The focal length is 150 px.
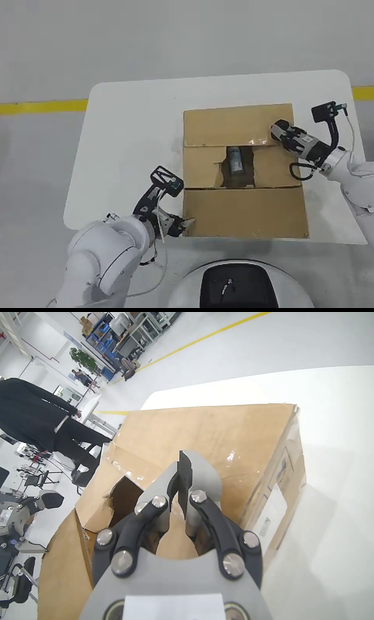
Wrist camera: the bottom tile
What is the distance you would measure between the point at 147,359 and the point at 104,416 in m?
1.686

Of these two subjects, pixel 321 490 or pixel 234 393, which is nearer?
pixel 321 490

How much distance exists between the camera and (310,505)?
0.187 meters

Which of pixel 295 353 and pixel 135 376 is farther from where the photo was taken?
pixel 135 376

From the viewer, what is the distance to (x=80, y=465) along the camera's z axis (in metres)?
1.969

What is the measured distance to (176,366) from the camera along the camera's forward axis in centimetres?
216.2

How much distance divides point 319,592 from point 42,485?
533.8 centimetres

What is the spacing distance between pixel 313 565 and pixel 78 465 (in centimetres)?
246.2

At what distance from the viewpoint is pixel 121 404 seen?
9.943 feet

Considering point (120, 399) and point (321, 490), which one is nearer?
point (321, 490)

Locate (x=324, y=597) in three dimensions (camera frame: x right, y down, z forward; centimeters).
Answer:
(15.0, 14.4, 14.5)

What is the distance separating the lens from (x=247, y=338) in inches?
55.29

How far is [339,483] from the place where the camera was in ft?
0.577

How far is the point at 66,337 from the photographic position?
429.6 cm

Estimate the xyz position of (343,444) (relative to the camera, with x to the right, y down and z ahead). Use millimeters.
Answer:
(212, -29, 187)

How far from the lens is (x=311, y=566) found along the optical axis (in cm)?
16.3

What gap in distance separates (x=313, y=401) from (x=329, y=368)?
0.250 feet

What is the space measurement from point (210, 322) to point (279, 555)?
3.039 meters

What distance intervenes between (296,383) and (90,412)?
6.726 ft

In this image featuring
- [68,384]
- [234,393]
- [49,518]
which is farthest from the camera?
[68,384]

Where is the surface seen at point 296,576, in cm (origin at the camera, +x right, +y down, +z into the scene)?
(13.0, 13.2, 16.8)

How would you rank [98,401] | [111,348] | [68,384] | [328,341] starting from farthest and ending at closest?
[68,384]
[111,348]
[98,401]
[328,341]

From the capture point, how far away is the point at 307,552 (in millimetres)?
171
